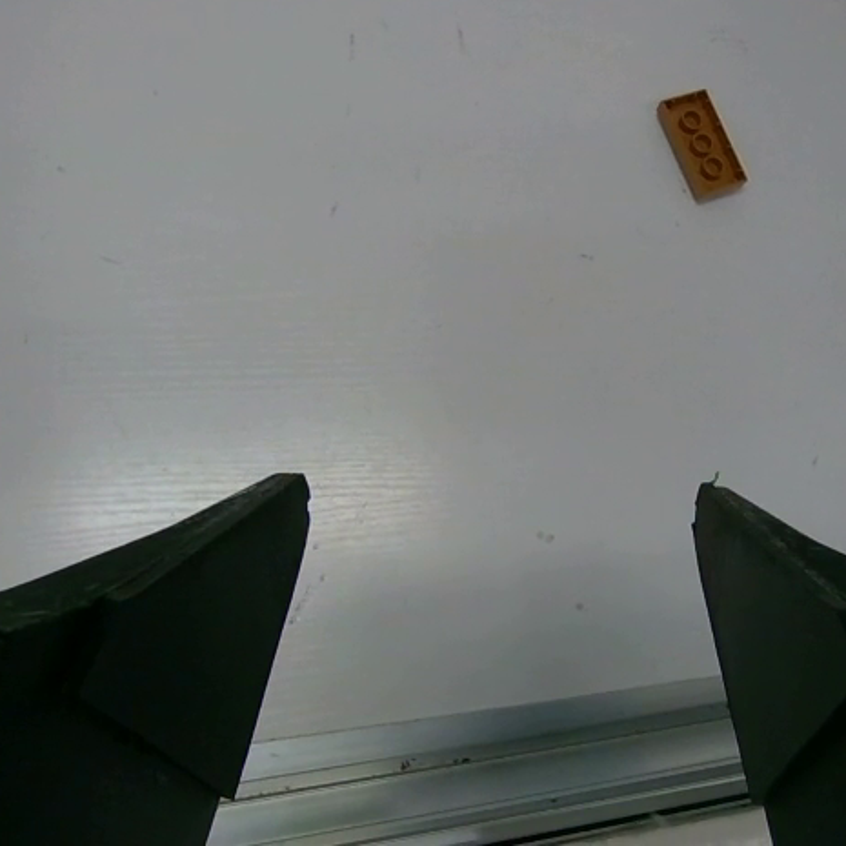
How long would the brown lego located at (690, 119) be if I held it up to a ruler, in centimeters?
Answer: It comes to about 6.6 centimeters.
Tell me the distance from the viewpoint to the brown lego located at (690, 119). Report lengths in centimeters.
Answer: It's about 43.0 centimeters away.
